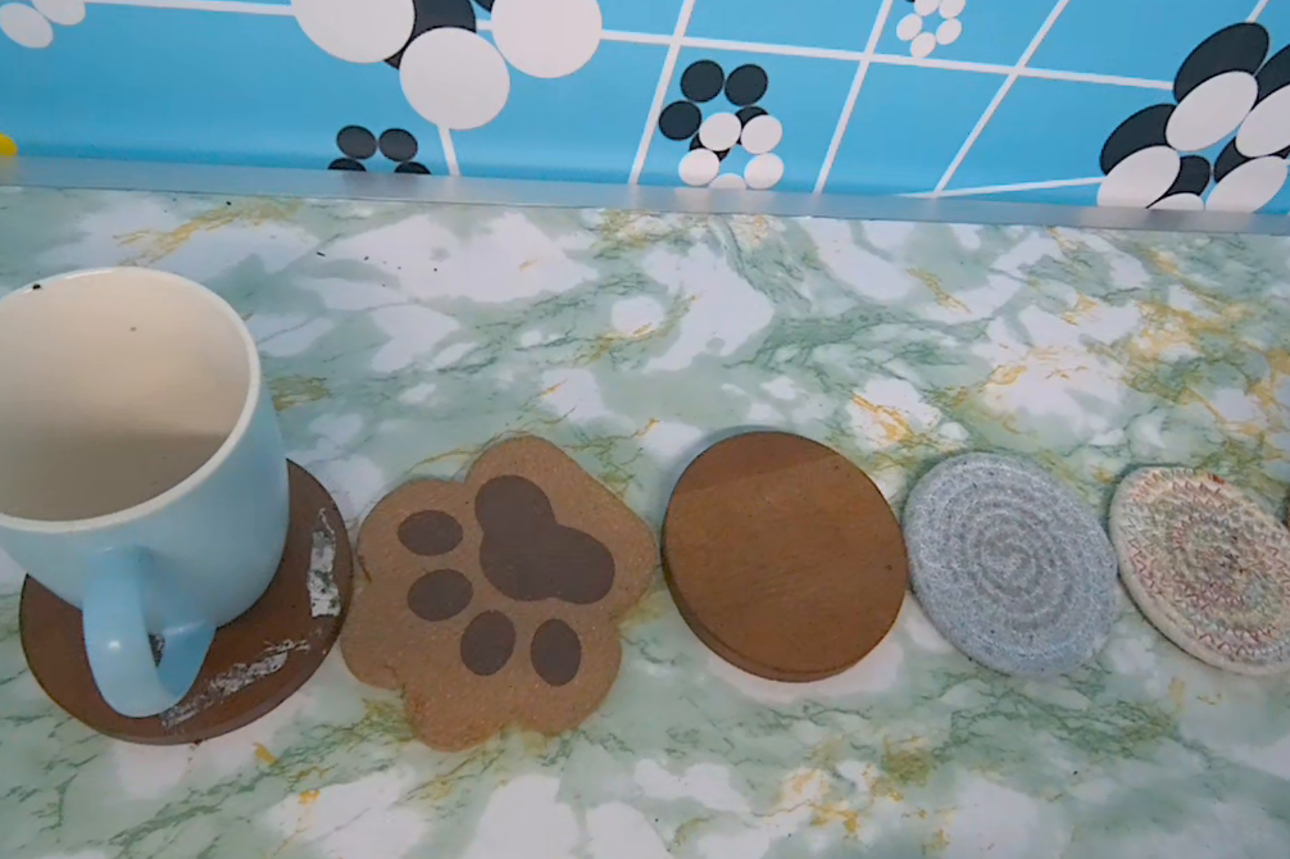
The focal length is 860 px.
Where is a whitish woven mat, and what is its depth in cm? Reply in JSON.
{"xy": [1218, 571], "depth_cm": 42.4}
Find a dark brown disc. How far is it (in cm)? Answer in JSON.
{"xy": [251, 673], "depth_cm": 31.7}
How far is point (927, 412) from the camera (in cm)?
45.0
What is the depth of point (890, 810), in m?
0.342
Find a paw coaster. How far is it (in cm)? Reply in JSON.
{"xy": [490, 598], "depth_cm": 35.1}
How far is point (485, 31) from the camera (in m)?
0.442
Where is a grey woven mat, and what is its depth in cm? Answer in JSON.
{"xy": [1014, 564], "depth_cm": 40.3}
